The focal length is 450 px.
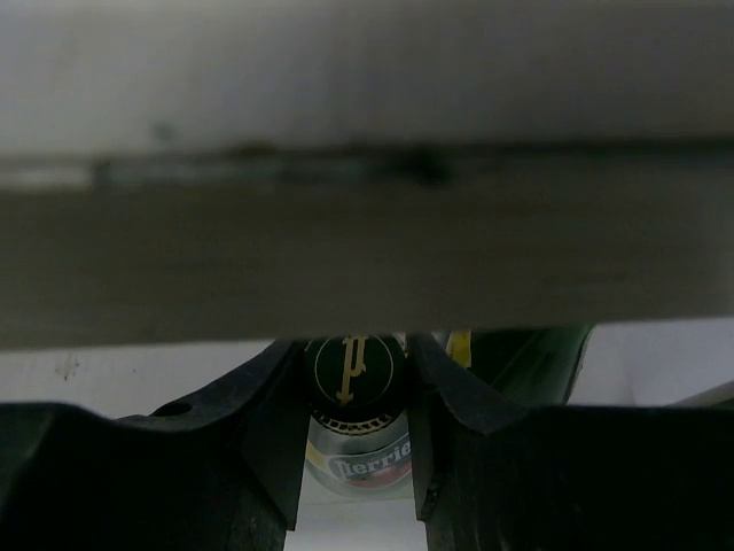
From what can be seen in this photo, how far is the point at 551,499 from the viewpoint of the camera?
3.0 centimetres

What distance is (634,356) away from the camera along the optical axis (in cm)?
37.4

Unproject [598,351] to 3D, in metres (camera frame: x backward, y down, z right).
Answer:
(-0.308, 0.054, 0.153)

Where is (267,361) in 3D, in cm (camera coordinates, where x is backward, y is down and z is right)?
(-10.6, 2.1, -2.6)

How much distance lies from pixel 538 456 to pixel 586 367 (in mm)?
304

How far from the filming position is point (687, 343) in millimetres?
381

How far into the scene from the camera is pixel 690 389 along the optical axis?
363 millimetres

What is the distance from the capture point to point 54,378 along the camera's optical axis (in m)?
0.286

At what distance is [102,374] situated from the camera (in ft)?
0.945

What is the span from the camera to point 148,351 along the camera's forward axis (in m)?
0.296

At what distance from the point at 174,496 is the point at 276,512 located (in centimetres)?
2.9

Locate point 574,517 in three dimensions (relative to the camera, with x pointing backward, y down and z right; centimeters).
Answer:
(-2.9, 1.6, 1.3)

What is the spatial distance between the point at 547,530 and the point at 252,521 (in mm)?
31

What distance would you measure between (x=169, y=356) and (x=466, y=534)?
30.5 cm

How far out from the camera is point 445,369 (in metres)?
0.098

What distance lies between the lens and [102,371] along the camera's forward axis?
0.948 ft
